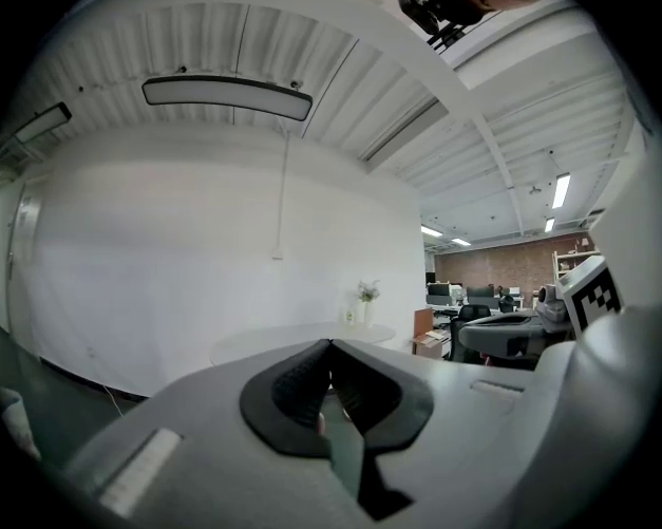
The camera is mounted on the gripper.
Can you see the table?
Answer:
yep
